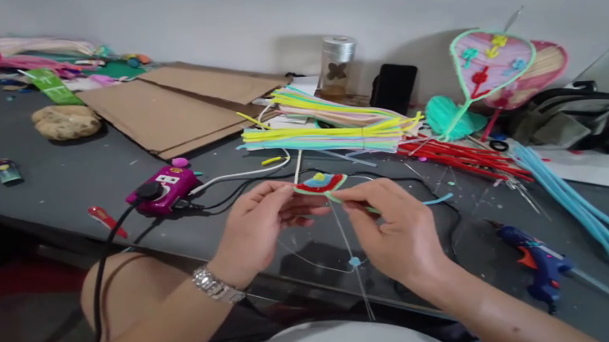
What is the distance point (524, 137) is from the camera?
0.548 metres

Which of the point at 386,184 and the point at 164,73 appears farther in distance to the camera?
the point at 164,73

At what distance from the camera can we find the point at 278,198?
0.271 meters

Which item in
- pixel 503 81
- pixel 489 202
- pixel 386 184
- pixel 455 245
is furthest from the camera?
pixel 503 81

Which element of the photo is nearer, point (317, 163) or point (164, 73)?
point (317, 163)

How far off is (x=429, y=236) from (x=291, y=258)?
0.209 m

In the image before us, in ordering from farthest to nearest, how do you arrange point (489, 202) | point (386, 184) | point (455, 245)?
point (489, 202) → point (455, 245) → point (386, 184)

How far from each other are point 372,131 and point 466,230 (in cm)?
27.4

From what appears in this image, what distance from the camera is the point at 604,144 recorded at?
0.528 meters

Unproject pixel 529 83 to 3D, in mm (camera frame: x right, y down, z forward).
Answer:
(437, -224, 504)

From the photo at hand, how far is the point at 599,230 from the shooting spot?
39.9cm

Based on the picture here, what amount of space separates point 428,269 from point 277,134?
39.6cm

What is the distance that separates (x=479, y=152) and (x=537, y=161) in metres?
0.107

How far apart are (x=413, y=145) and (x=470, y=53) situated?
0.248m

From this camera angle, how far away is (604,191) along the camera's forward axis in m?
0.481

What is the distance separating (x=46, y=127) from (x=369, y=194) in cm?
61.2

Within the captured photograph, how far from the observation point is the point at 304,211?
310 millimetres

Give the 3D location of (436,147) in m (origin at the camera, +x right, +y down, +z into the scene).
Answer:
(0.272, -0.064, 0.538)

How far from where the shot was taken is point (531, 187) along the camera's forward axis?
18.37 inches

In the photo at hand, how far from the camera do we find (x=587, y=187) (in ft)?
1.589

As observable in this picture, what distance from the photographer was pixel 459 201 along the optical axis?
17.58 inches

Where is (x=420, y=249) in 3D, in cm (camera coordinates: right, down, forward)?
(9.0, 8.1, 20.0)

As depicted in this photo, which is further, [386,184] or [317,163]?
[317,163]
